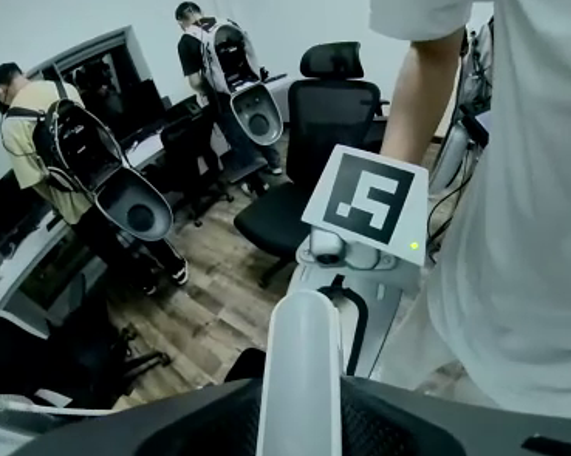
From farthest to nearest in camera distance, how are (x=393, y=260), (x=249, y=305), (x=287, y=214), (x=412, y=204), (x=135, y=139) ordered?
(x=135, y=139), (x=249, y=305), (x=287, y=214), (x=393, y=260), (x=412, y=204)

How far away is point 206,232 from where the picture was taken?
6.572 feet

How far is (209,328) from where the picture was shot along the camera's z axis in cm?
130.7

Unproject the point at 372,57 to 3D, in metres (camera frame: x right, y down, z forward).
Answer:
(0.818, -1.717, 2.015)

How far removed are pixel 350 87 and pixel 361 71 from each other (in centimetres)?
8.9

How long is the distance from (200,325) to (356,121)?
1.427 metres

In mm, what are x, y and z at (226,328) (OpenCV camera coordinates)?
(-355, 587, 1284)

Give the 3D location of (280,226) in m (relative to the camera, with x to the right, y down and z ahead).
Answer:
(-0.023, -0.008, 1.135)

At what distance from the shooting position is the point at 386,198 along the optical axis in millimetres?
147

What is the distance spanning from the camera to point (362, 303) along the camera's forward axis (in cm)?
17.1

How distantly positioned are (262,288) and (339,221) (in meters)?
1.351

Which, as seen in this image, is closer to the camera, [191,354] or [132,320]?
[191,354]

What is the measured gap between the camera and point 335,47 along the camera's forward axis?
1.015m

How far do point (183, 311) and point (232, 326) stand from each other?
40.8cm

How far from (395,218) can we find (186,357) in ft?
4.751

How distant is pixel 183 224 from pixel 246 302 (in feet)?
3.884

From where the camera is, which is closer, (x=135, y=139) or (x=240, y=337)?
(x=240, y=337)

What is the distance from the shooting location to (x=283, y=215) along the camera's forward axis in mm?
1190

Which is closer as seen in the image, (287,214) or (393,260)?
(393,260)

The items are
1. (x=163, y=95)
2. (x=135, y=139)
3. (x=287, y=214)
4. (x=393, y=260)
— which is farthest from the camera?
(x=163, y=95)

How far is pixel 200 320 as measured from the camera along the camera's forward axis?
1361mm

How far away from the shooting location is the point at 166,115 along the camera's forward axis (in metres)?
1.493

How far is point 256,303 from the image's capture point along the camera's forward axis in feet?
4.487
